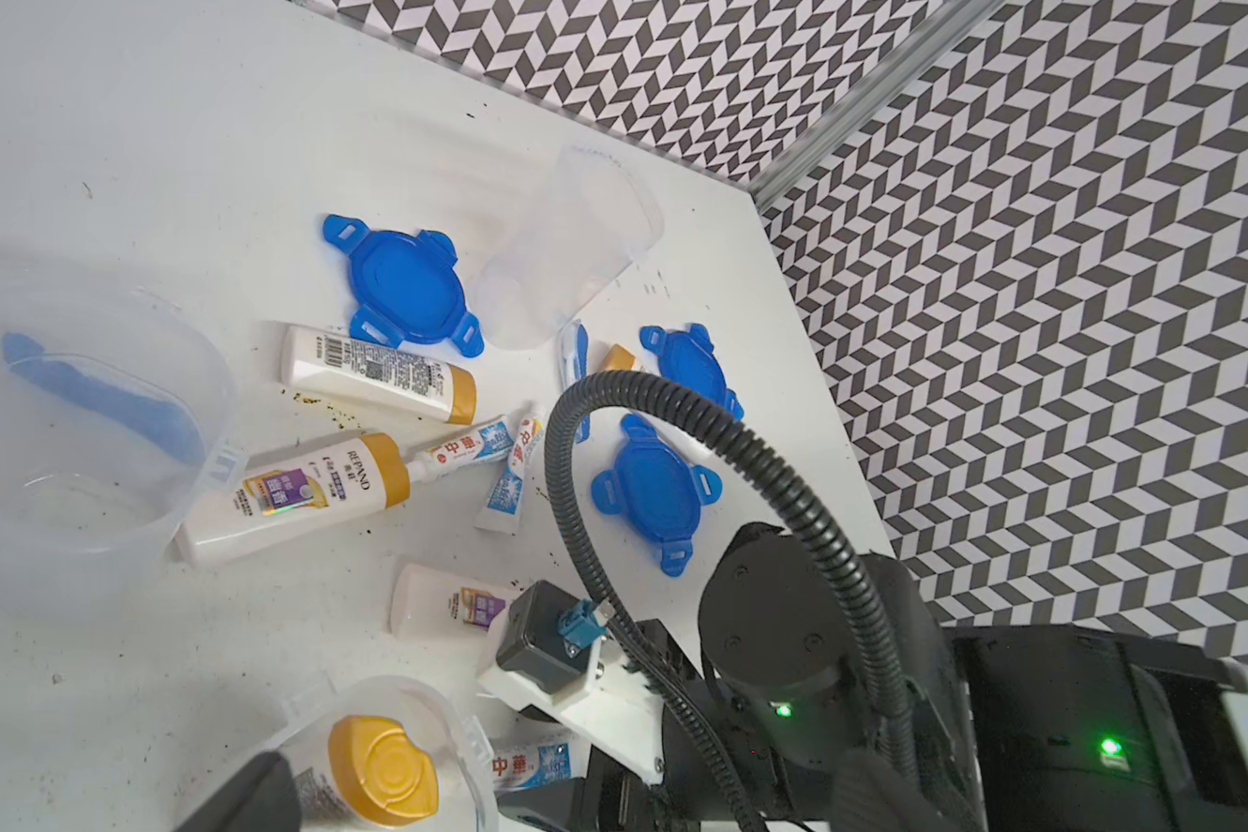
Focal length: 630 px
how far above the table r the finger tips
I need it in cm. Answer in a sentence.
I'd estimate 25.6 centimetres.
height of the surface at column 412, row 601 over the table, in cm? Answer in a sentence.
Its height is 2.0 centimetres.
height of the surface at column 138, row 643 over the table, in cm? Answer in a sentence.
Its height is 0.0 centimetres.
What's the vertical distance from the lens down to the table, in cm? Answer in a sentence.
It's 34.6 centimetres up.
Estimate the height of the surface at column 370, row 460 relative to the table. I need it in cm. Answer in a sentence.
It's 2.4 centimetres up.
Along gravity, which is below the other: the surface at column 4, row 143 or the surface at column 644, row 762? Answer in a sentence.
The surface at column 4, row 143 is lower.
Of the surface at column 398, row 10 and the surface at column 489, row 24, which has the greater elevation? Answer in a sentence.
The surface at column 489, row 24 is higher.
